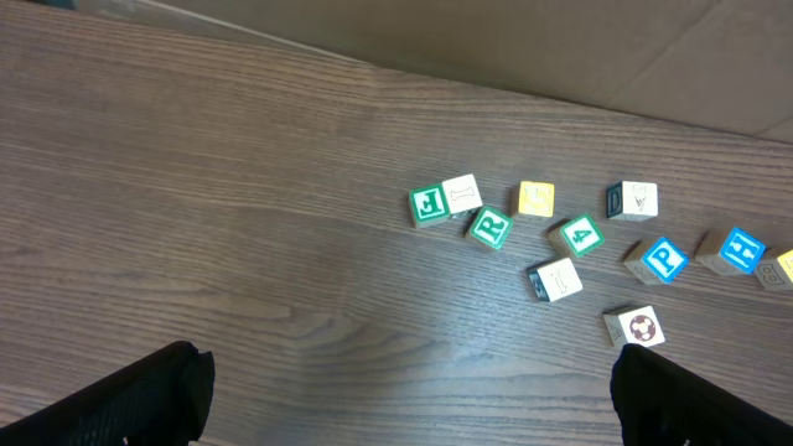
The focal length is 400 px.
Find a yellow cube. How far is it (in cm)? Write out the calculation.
Pixel: (533, 197)
Endpoints: (513, 198), (552, 201)
Size in the image = √((552 − 513)² + (201 − 198)²) = 39 px
Physical size ≈ 3.5 cm
Depth = focal length × physical size ÷ size in the image = 400 × 3.5 ÷ 39 = 35.9 cm
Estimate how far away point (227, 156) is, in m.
0.40
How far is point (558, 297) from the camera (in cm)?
34.0
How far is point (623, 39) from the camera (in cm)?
31.3
